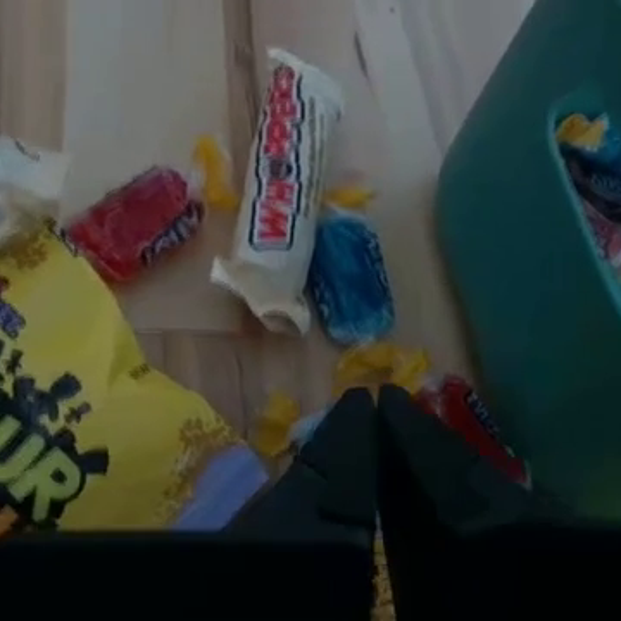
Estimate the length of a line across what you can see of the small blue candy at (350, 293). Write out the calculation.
True size ≈ 3.5 cm
Edge pixels: (330, 209), (362, 342)
Apparent size = √((362 - 330)² + (342 - 209)²) = 137 px
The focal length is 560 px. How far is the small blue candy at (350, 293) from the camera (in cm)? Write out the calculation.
Depth = focal length × true size / apparent size = 560 × 3.5 / 137 = 14.3 cm
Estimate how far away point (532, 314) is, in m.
0.124
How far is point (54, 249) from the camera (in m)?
0.109
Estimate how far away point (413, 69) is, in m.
0.194
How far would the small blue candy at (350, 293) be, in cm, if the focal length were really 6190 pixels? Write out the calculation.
Depth = focal length × true size / apparent size = 6190 × 3.5 / 137 = 158.1 cm
